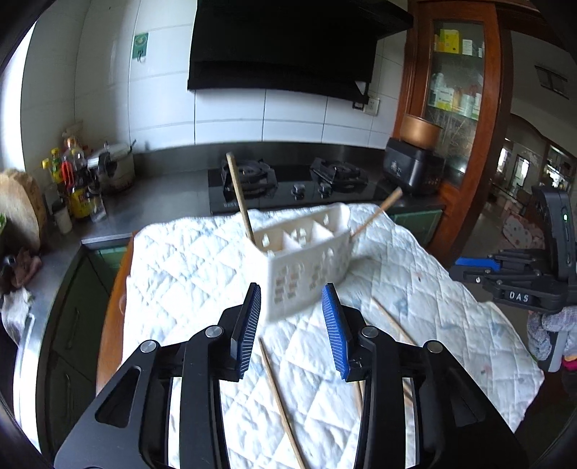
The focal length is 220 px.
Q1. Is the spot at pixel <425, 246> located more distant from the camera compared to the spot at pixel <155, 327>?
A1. Yes.

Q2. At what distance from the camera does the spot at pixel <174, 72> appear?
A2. Around 69.3 centimeters.

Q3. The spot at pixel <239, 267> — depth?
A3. Around 43.8 centimeters.

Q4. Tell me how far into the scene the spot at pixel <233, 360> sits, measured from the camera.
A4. Around 6.4 centimeters.

